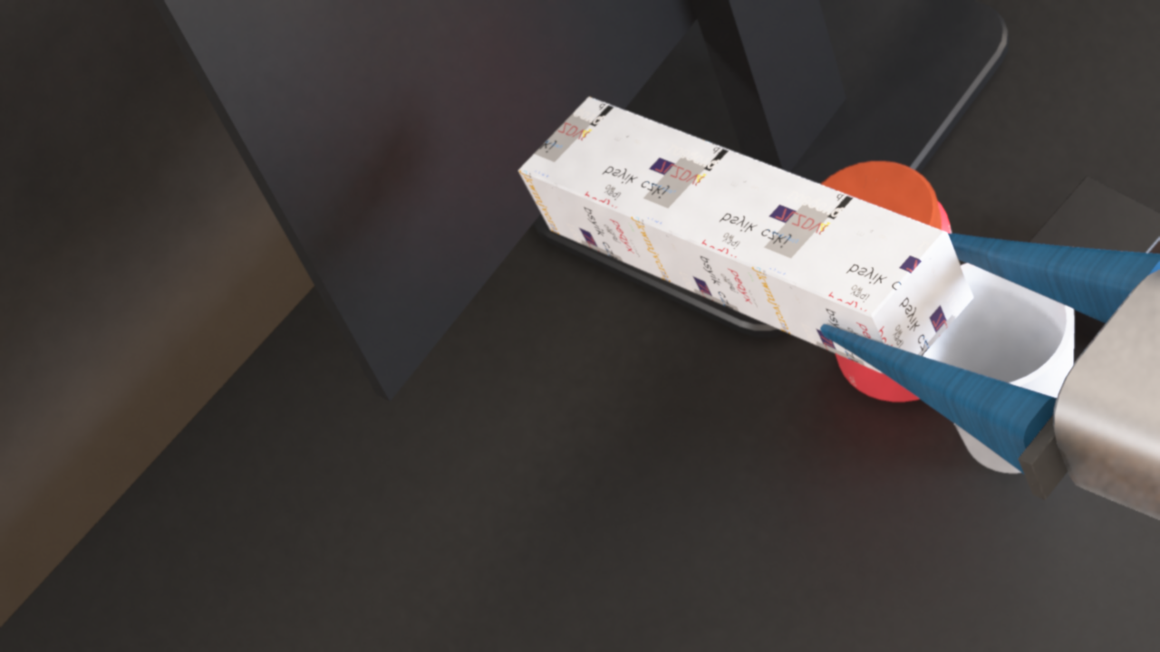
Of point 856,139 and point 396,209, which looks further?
point 856,139

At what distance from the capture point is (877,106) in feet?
4.588

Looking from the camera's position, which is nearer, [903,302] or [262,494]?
[903,302]

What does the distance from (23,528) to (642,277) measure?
1.133 ft

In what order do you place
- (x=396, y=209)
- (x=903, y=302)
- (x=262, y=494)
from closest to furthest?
1. (x=903, y=302)
2. (x=396, y=209)
3. (x=262, y=494)

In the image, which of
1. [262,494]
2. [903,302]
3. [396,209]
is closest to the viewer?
[903,302]

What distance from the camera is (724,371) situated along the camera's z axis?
1344mm

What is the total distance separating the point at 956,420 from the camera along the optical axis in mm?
971

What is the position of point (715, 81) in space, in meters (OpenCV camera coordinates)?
(0.069, -0.124, 1.434)

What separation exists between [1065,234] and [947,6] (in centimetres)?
19.1

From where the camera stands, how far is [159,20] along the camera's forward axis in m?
1.355

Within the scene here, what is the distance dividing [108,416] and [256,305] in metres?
0.105

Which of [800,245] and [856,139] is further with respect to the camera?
[856,139]

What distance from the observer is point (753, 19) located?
1.305 meters

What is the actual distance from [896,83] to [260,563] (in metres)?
0.394

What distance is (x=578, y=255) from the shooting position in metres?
1.402

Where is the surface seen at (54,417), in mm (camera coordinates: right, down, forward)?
(-265, 46, 1421)

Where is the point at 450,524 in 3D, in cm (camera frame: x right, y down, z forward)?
(-6.1, 9.4, 133.4)

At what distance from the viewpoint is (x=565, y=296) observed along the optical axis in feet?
4.571

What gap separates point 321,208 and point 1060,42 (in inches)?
17.48

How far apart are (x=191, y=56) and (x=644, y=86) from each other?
0.435 m

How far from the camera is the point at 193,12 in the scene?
1035 millimetres

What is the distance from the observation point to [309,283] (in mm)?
1531
